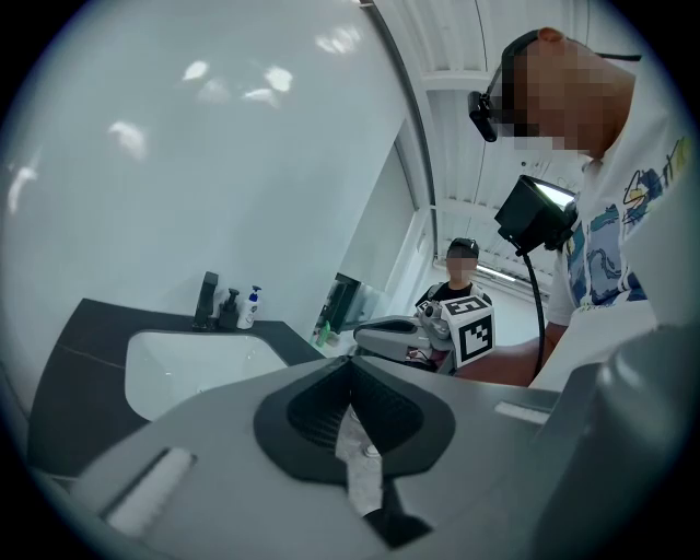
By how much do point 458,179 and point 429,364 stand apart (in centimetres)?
311.1

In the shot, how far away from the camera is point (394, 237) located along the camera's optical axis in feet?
7.929

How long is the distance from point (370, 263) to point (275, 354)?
5.423ft

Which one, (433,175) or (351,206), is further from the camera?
(433,175)

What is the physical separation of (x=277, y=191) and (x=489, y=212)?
350.4cm

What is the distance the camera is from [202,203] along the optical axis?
38.2 cm

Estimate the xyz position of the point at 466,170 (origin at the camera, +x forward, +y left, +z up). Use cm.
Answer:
(191.4, -173.6, 162.4)

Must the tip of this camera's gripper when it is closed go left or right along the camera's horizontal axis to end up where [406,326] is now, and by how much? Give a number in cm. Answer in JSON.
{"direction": "right", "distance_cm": 7.7}

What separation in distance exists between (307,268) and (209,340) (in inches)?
21.53

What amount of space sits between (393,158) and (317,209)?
1.576 m

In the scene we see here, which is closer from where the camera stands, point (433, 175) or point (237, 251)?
point (237, 251)

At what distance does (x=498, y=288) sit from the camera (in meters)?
3.842

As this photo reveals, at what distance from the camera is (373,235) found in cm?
187.1

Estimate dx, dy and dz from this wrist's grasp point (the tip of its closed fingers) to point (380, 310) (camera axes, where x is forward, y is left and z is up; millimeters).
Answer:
(2835, -528, -530)

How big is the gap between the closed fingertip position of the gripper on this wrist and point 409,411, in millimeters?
56

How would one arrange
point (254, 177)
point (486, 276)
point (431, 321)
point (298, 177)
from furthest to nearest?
1. point (486, 276)
2. point (298, 177)
3. point (254, 177)
4. point (431, 321)

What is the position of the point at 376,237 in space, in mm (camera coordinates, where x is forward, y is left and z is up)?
(1956, -317, 489)

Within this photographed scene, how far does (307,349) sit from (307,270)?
15.61 inches

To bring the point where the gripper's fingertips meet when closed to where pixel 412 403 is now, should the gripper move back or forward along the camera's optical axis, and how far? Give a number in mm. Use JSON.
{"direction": "back", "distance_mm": 54}

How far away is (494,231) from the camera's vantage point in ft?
9.800

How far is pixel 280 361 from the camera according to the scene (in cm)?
49.8

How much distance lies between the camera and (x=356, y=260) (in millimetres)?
1727

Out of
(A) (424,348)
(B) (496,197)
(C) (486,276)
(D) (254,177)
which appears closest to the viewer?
(A) (424,348)

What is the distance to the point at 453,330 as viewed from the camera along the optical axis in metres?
0.175

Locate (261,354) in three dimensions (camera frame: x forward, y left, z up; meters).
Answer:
(0.514, 0.314, -0.273)

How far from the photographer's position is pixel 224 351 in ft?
1.487

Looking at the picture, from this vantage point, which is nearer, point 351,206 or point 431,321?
point 431,321
